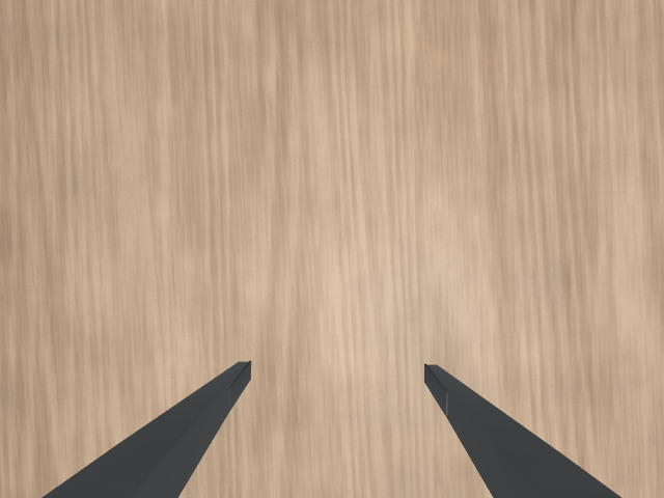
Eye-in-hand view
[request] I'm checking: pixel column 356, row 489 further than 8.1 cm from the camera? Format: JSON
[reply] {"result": true}
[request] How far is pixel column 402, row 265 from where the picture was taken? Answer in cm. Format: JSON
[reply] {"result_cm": 14.0}
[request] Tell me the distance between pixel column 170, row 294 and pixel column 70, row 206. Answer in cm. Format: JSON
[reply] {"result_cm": 7.6}
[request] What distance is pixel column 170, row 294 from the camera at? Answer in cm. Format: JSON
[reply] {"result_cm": 14.5}
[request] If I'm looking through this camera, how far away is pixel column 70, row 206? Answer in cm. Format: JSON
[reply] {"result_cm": 14.6}
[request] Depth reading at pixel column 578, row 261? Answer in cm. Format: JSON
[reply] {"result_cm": 13.7}
